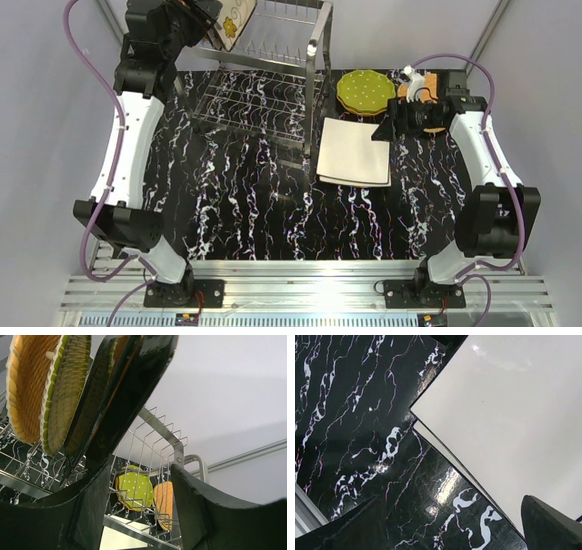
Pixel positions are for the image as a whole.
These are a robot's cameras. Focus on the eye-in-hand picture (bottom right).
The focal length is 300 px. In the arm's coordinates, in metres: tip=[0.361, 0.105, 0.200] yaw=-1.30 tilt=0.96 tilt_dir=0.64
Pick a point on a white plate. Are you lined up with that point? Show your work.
White plate: pixel (568, 392)
Going straight down, the gripper lands at: (533, 481)
Gap right in the picture: about 0.035 m
Gap up in the picture: about 0.085 m
Picture right, in the arm's axes = (cos(yaw), sin(yaw)) = (cos(-1.30), sin(-1.30)) = (0.267, -0.964)
Picture up, in the arm's axes = (-sin(yaw), cos(yaw)) = (0.964, 0.267)
Move = gap right * picture right + gap up * picture up = 0.035 * (0.267, -0.964) + 0.085 * (0.964, 0.267) = (0.091, -0.011) m
New position = tip + move = (0.361, 0.105) + (0.091, -0.011) = (0.452, 0.094) m
Length of the move = sqrt(0.091^2 + (-0.011)^2) = 0.092 m
Lined up (within 0.02 m)? 0.092 >= 0.02, so no
